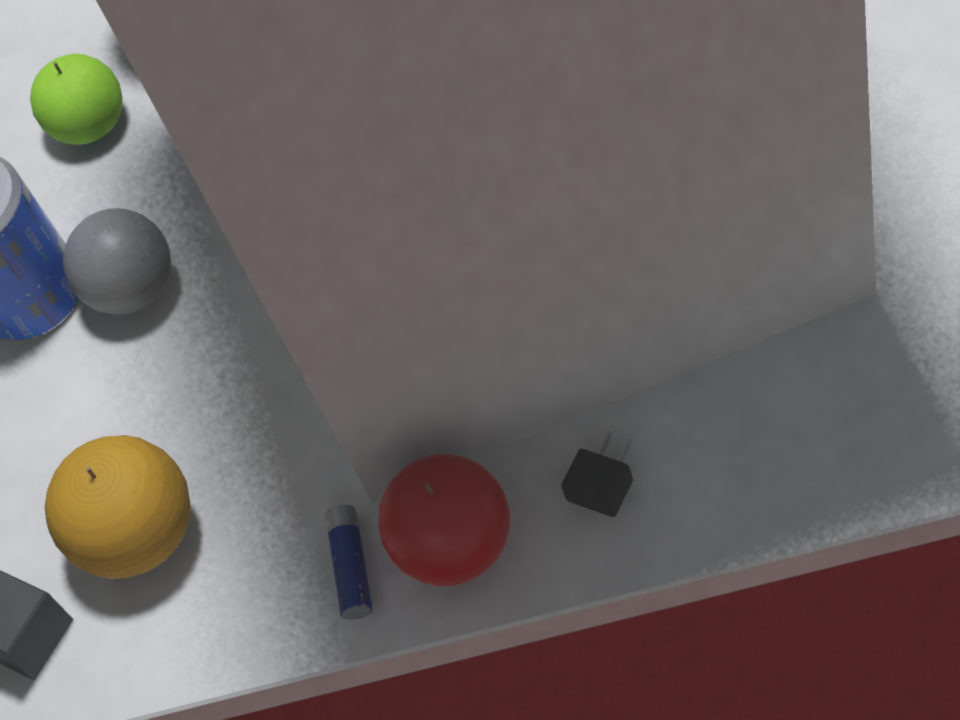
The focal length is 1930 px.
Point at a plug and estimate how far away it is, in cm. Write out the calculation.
Pixel: (598, 480)
Edge pixels: (575, 458), (630, 485)
Size in pixels = sqrt((630 - 575)^2 + (485 - 458)^2) = 61 px
Physical size ≈ 3.4 cm
Depth = focal length * physical size / size in pixels = 1930 * 3.4 / 61 = 107.6 cm
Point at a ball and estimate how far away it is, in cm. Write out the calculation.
Pixel: (117, 261)
Edge pixels: (64, 250), (169, 271)
Size in pixels = sqrt((169 - 64)^2 + (271 - 250)^2) = 107 px
Physical size ≈ 6.5 cm
Depth = focal length * physical size / size in pixels = 1930 * 6.5 / 107 = 117.2 cm
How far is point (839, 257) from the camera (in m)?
1.087
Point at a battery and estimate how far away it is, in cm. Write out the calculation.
Pixel: (348, 562)
Edge pixels: (339, 505), (357, 618)
Size in pixels = sqrt((357 - 339)^2 + (618 - 505)^2) = 114 px
Physical size ≈ 6.8 cm
Depth = focal length * physical size / size in pixels = 1930 * 6.8 / 114 = 115.1 cm
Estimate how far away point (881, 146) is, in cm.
118.4
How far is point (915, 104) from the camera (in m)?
1.195
